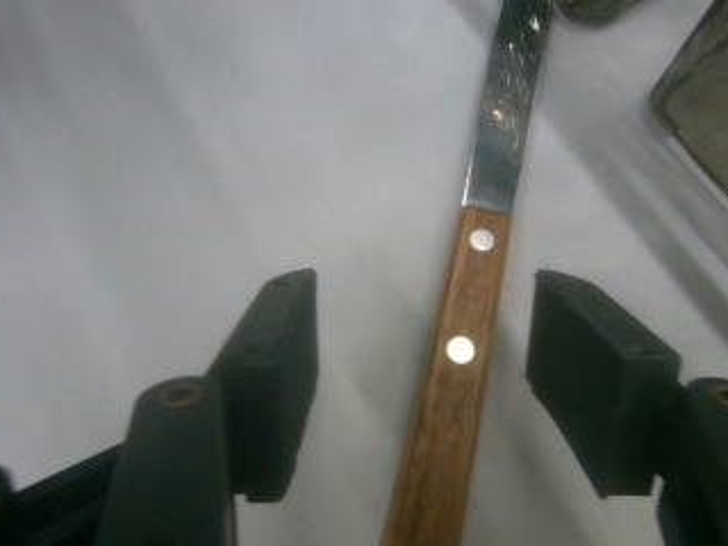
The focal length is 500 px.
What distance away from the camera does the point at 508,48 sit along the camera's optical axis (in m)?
0.14

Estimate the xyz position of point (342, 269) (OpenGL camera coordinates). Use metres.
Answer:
(-0.006, 0.001, -0.131)

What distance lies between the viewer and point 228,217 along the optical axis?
0.14 m

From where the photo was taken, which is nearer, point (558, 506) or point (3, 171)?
point (558, 506)

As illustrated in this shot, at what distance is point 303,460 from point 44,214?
101 mm

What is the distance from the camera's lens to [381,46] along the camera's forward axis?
150 millimetres

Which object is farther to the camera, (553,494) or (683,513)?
(553,494)

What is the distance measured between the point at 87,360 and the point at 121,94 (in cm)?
8.0

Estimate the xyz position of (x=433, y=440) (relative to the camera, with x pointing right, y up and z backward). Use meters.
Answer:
(0.015, -0.036, -0.106)

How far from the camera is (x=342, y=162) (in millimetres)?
140

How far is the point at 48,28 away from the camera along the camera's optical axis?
0.528 feet

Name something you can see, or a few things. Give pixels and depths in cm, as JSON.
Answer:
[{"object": "smooth steel blade", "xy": [508, 101], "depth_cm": 13.9}, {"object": "wooden handle", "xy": [453, 387], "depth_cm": 11.0}]

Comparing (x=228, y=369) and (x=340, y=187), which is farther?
(x=340, y=187)

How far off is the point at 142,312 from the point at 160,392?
0.241 ft

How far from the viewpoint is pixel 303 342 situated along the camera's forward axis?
89mm

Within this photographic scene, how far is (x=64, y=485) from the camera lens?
60 millimetres

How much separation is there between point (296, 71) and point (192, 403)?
116mm

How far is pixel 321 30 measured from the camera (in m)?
0.15
